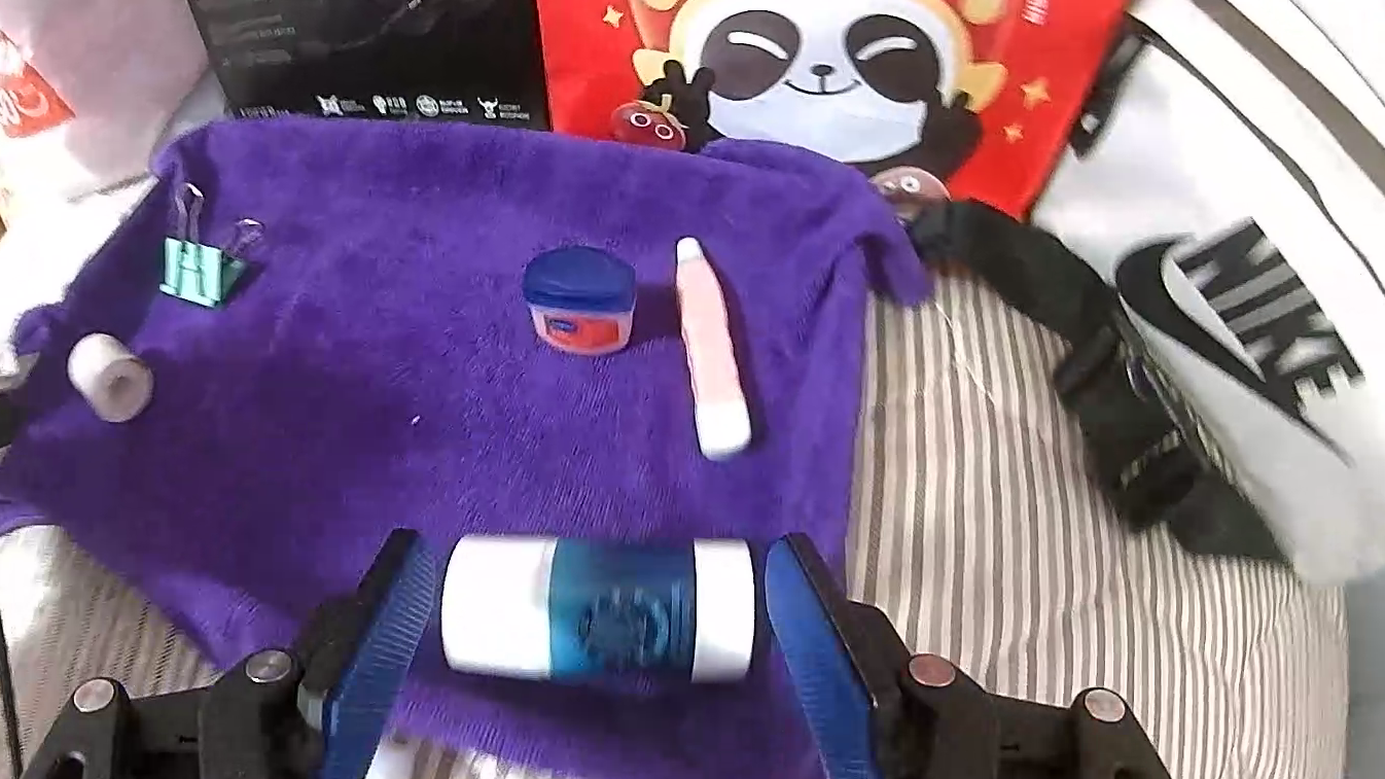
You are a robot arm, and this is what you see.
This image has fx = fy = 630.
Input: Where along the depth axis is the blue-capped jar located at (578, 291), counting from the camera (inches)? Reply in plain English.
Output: From the lens, the blue-capped jar located at (578, 291) is about 7.8 in away.
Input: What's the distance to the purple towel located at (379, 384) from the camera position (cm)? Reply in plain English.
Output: In camera coordinates, the purple towel located at (379, 384) has a depth of 21.9 cm.
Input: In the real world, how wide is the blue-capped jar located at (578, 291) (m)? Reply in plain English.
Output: In reality, the blue-capped jar located at (578, 291) is 0.035 m wide.
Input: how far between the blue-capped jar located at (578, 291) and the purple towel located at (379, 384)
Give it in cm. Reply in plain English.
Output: Between the blue-capped jar located at (578, 291) and the purple towel located at (379, 384), the distance is 8.2 cm.
